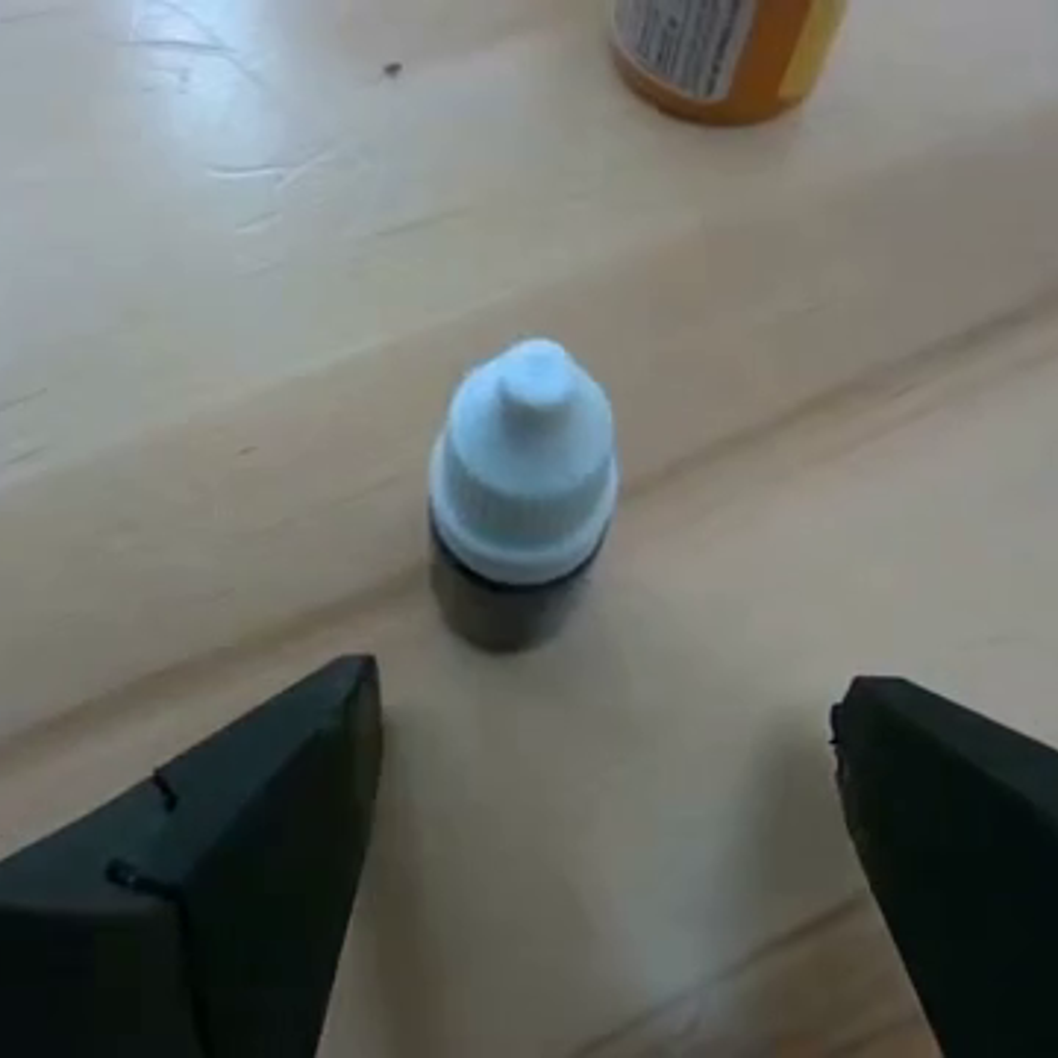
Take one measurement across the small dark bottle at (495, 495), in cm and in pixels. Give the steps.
Actual span ~ 1.7 cm
Endpoints: (430, 495), (615, 495)
Span in pixels = 615 - 430 = 185 px
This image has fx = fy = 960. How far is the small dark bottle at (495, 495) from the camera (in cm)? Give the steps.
Depth = focal length * actual span / span in pixels = 960 * 1.7 / 185 = 8.8 cm
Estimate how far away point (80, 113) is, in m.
0.14
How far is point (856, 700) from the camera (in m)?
0.10
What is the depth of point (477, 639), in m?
0.11
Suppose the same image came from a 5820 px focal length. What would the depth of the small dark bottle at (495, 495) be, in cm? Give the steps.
Depth = focal length * actual span / span in pixels = 5820 * 1.7 / 185 = 53.5 cm
